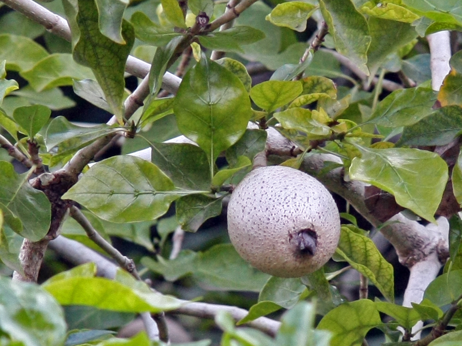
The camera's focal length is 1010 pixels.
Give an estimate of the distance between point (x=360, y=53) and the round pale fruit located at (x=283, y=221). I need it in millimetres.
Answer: 117 mm
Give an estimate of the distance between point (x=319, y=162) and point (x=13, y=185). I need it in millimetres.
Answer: 216 mm
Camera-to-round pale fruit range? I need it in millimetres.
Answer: 605 mm
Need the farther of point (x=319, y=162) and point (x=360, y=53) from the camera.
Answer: point (x=319, y=162)
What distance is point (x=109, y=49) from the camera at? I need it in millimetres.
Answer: 627 mm
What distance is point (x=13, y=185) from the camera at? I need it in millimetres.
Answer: 672 mm
